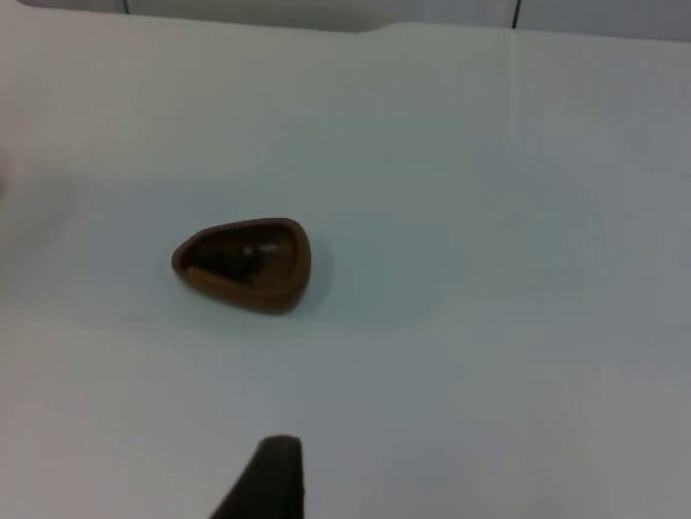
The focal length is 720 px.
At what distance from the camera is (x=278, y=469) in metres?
0.101

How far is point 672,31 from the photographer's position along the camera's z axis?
723mm

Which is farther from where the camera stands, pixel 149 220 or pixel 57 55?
pixel 57 55

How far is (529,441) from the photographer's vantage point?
426mm

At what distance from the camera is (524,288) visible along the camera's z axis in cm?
50.7

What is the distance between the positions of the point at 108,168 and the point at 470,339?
0.318 m

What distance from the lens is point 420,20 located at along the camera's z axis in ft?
2.425

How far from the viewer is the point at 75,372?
0.450 meters

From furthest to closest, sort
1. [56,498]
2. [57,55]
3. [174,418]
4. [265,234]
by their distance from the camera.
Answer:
[57,55] → [265,234] → [174,418] → [56,498]

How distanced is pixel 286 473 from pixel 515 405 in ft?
1.199

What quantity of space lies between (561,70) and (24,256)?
19.63 inches

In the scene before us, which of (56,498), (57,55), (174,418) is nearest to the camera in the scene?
(56,498)

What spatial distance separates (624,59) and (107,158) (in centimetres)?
48.6

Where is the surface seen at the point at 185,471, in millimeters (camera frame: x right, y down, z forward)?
(-91, 121, 408)

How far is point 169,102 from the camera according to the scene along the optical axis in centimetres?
64.5

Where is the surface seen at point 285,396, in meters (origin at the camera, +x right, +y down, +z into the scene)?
(-0.037, 0.085, 0.443)

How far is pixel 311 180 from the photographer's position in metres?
0.579

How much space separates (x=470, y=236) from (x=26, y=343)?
1.039 feet

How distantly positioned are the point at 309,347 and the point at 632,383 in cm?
20.5

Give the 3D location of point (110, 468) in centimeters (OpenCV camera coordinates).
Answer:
(-13.4, 11.9, 40.7)

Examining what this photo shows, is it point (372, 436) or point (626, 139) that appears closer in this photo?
point (372, 436)

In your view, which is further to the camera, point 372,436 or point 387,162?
point 387,162

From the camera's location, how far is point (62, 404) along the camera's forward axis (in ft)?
1.425
